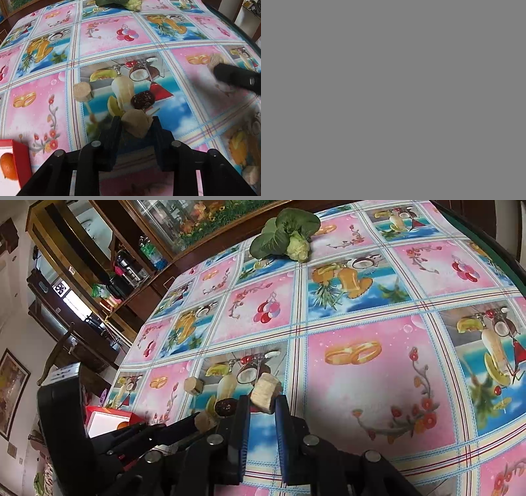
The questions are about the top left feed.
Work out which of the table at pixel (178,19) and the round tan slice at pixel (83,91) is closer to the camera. round tan slice
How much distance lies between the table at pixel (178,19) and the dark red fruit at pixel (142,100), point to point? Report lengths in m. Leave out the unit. 0.26
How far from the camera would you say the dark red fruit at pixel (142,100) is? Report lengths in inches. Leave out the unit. 5
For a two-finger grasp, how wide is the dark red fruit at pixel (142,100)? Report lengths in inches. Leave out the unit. 1
